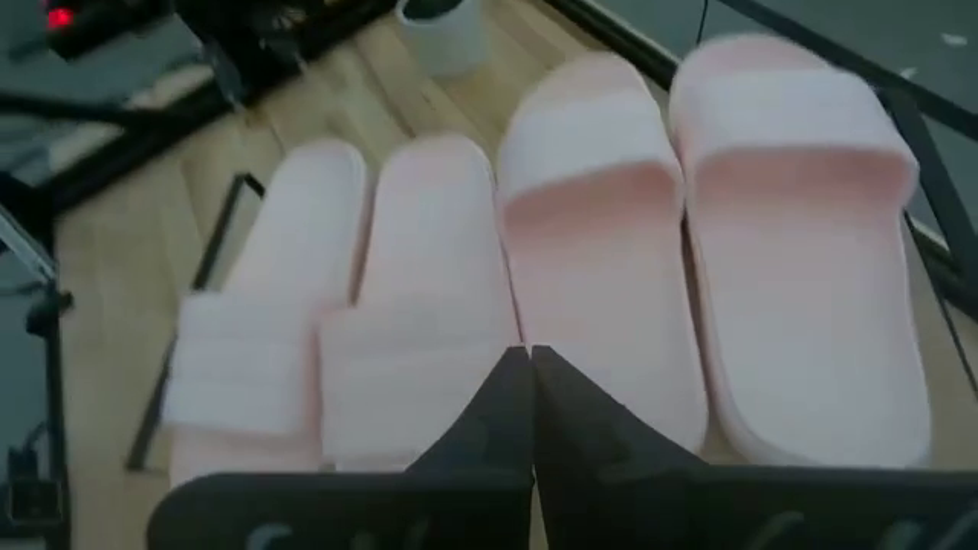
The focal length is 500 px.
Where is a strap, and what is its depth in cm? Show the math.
Pixel: (575, 138)
Edges: (500, 155), (665, 133)
Span in pixels = √((665 - 500)² + (155 - 133)²) = 166 px
Physical span ≈ 8.9 cm
Depth = focal length × physical span / span in pixels = 500 × 8.9 / 166 = 26.8 cm
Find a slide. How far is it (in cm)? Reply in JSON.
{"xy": [799, 165], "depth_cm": 23.7}
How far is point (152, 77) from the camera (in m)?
0.793
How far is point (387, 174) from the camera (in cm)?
31.0
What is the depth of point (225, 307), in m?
0.257
